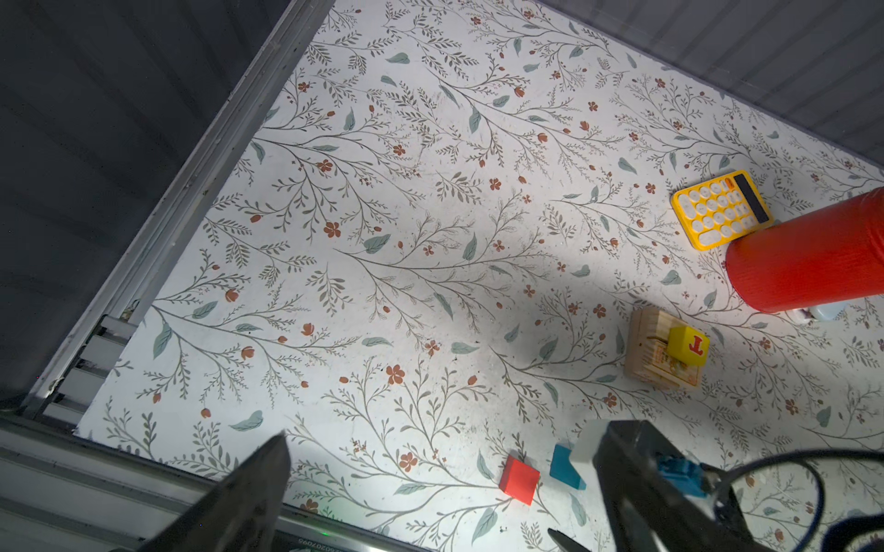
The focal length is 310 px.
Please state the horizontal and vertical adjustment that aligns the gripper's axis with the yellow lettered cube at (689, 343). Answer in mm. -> right 259 mm, then down 115 mm
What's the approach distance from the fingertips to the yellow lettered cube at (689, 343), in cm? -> 19.3 cm
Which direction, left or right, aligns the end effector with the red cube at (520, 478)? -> right
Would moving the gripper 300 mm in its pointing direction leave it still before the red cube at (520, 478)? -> no
